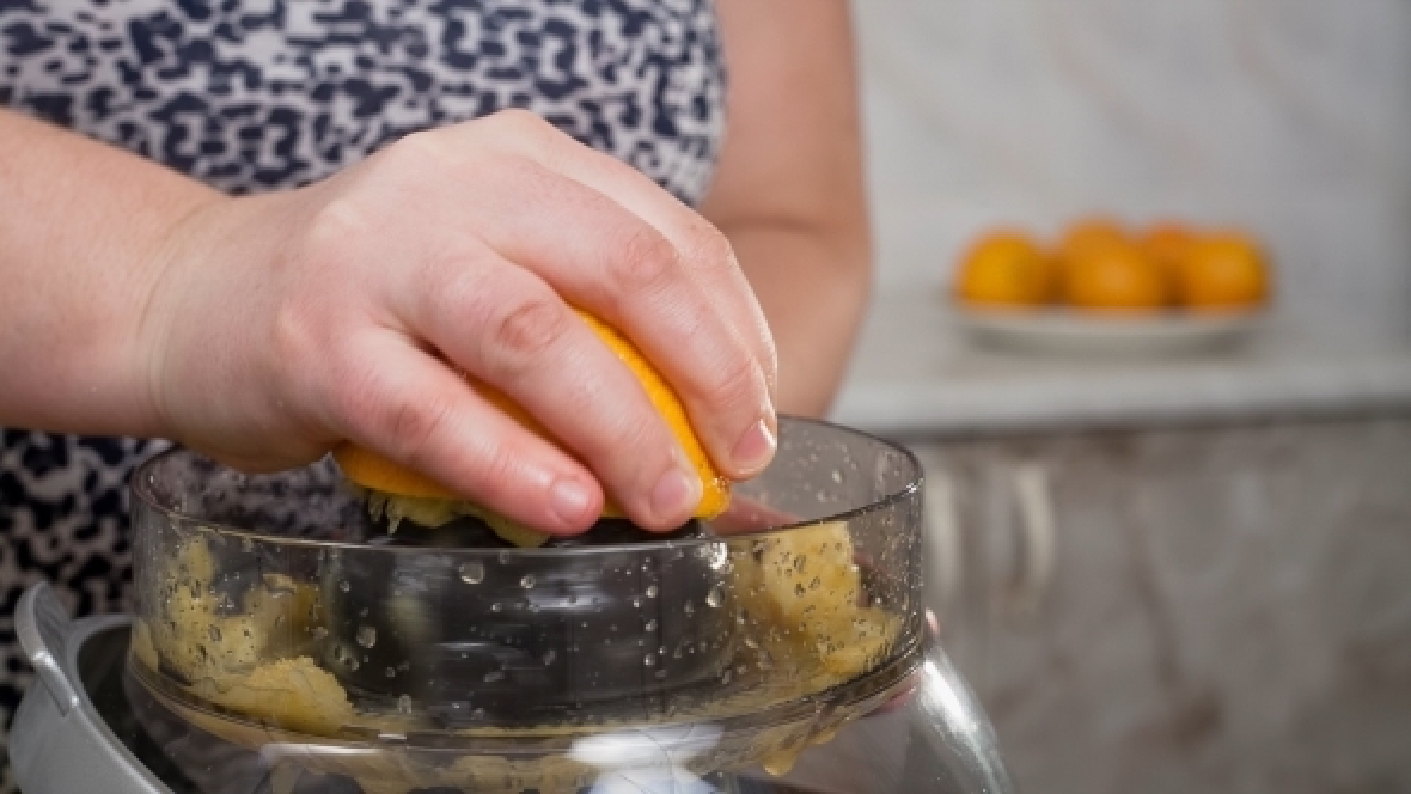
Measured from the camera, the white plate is 1.73 metres away.
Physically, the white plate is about 0.20 metres in length.
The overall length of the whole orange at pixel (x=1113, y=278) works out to 0.07 metres.
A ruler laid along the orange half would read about 0.07 metres.
